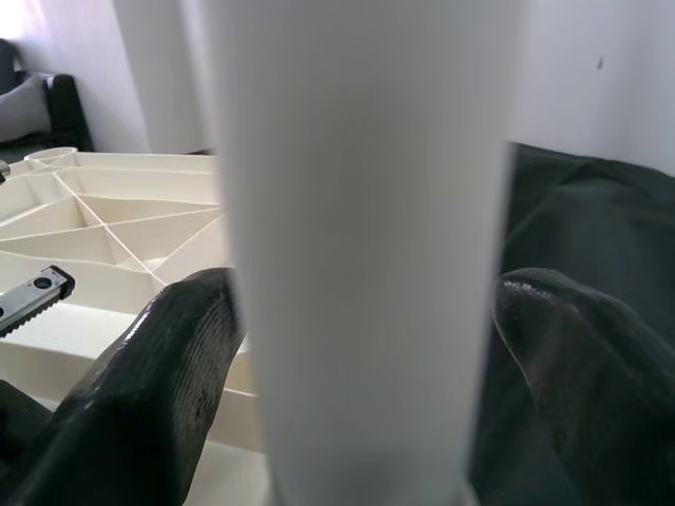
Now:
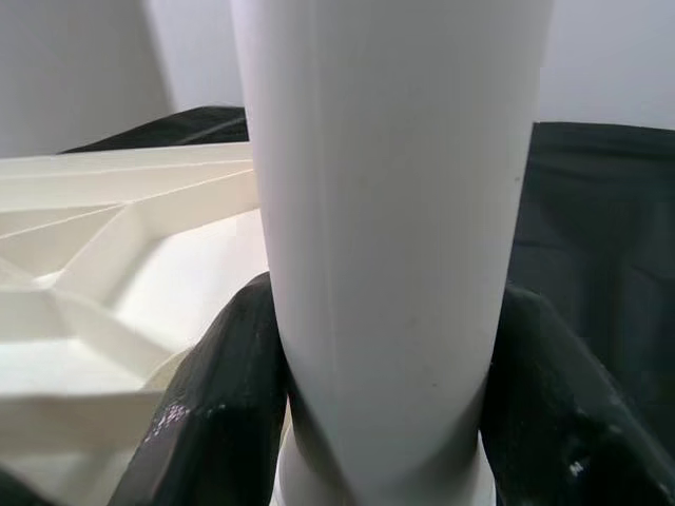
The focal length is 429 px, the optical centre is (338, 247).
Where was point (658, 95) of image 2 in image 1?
out of view
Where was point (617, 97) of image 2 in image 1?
out of view
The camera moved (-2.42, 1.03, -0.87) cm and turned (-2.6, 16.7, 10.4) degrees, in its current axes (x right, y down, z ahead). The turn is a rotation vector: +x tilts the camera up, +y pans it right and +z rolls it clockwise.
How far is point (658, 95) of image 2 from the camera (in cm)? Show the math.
In image 1: out of view, so can't triangulate
Depth by eye: about 45.5 cm
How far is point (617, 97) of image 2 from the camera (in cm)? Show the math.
In image 1: out of view, so can't triangulate
Depth by eye: about 47.0 cm
